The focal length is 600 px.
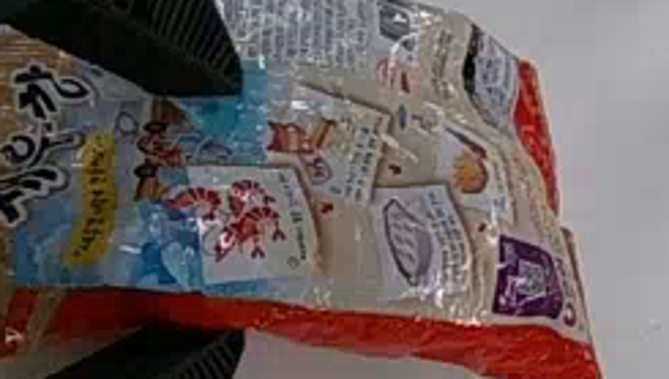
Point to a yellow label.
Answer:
[96, 200]

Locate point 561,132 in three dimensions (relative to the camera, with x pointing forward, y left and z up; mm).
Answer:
(341, -136, 35)

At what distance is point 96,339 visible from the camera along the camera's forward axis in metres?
0.181

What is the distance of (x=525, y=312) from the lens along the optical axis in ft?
0.612

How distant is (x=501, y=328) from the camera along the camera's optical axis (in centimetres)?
18.1

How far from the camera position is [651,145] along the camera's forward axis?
0.386 metres

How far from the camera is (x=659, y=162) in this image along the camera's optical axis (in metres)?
0.382

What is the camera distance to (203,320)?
0.543ft

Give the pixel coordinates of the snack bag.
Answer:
(331, 175)

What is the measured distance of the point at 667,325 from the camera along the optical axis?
0.307 m

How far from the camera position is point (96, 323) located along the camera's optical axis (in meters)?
0.176

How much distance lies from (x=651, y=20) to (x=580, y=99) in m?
0.189

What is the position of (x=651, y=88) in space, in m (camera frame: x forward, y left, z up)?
(0.427, -0.244, 0.079)

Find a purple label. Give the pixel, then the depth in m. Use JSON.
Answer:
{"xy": [528, 279], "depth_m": 0.192}
